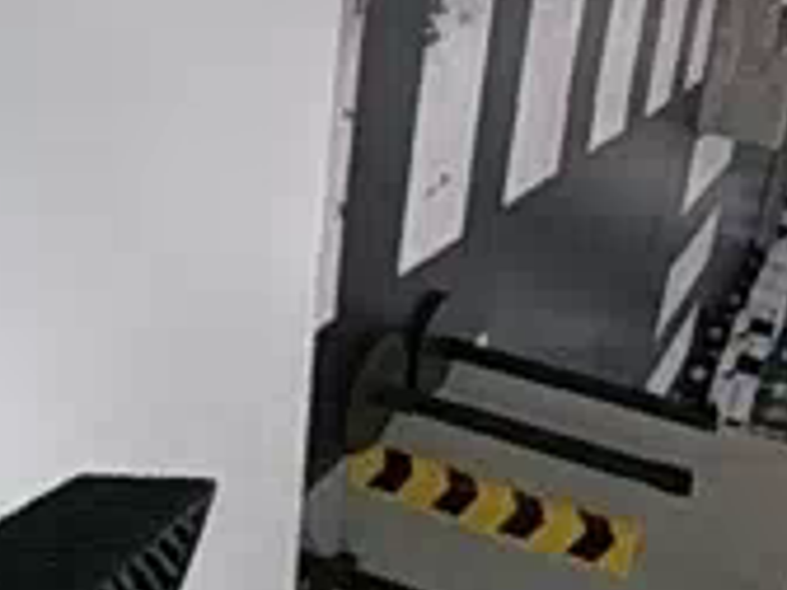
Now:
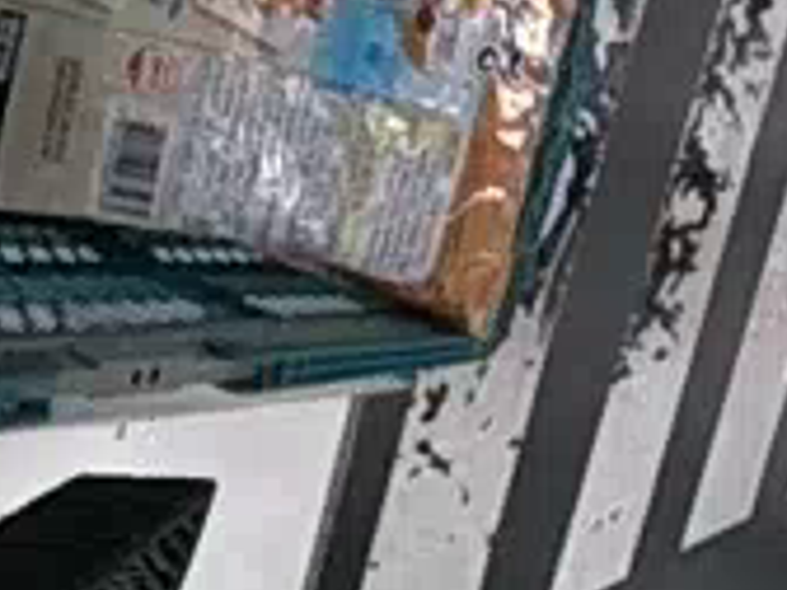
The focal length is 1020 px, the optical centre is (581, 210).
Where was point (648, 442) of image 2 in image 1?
[464, 106]
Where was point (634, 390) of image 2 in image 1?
[445, 54]
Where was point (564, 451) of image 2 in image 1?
[392, 120]
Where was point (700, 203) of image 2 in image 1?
out of view
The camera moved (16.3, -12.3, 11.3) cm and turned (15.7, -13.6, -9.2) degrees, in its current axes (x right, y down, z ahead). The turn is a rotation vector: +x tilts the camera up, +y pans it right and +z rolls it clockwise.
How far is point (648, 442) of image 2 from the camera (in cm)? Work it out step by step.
Same point in image 1: (464, 106)
Lens distortion: small
Without the rotation = (464, 106) rotated by (-15.7, 13.6, 9.2) degrees = (703, 390)
Disparity in x = 703 - 648 = 55 px
Pixels from centre = 703 - 581 = 122 px
Depth = (focal length * move right - pixels from centre * move ahead) / disparity = (1020 * 16.3 - 122 * 11.3) / 55 = (16626 - 1378.6) / 55 = 15247.4 / 55 = 277.2 cm
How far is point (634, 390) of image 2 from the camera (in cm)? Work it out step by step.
Same point in image 1: (445, 54)
Lens distortion: small
Without the rotation = (445, 54) rotated by (-15.7, 13.6, 9.2) degrees = (693, 335)
Disparity in x = 693 - 634 = 59 px
Pixels from centre = 693 - 581 = 112 px
Depth = (focal length * move right - pixels from centre * move ahead) / disparity = (1020 * 16.3 - 112 * 11.3) / 59 = (16626 - 1265.6) / 59 = 15360.4 / 59 = 260.3 cm
